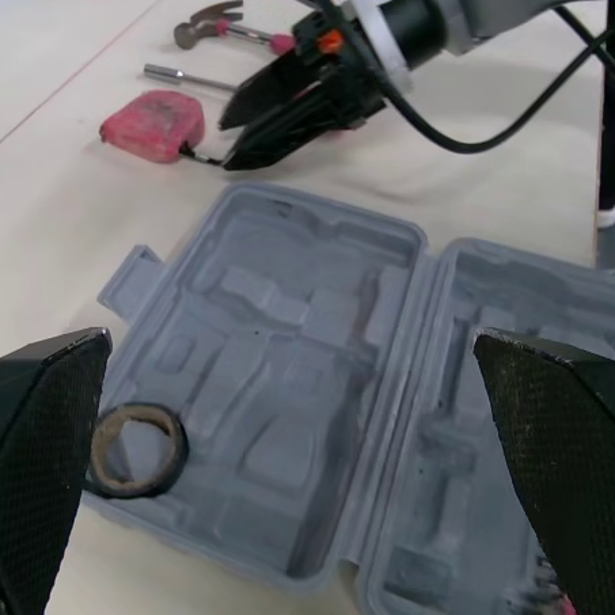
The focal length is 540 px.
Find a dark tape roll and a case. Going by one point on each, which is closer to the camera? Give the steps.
Dark tape roll: pixel (159, 417), depth ≈ 23.5 cm
Case: pixel (304, 336), depth ≈ 26.6 cm
Compare the depths: 23.5 < 26.6
Answer: dark tape roll
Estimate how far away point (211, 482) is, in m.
0.224
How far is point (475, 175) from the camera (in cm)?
33.9
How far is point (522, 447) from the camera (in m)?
0.086
